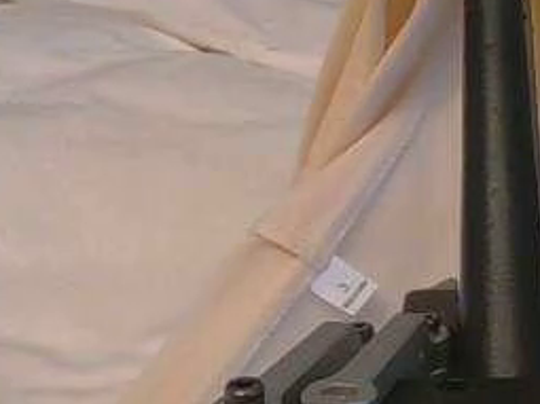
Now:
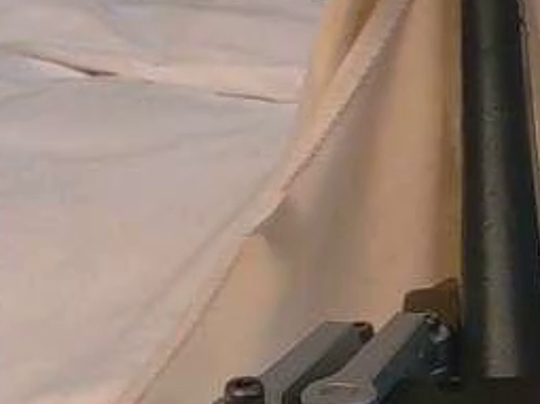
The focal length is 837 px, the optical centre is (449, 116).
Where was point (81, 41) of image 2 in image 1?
[202, 18]
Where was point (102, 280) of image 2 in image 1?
[219, 238]
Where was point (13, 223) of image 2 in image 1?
[136, 173]
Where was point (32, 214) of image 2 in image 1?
[154, 168]
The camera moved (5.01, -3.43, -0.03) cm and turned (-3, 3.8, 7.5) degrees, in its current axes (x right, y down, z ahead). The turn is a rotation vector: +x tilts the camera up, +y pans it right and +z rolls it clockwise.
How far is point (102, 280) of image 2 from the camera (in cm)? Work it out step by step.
Match in image 1: (219, 238)
Lens distortion: small
With the camera's turn undone = (219, 238) rotated by (3, -3.8, -7.5) degrees = (176, 229)
Shift in x = 176 − 102 = 74 px
Pixels from centre = 176 − 449 = -273 px
Depth = (focal length × move right − pixels from centre × move ahead) / shift = (837 × 5.01 − (-273) × (-0.03)) / 74 = (4193.37 − 8.19) / 74 = 4185.18 / 74 = 56.6 cm
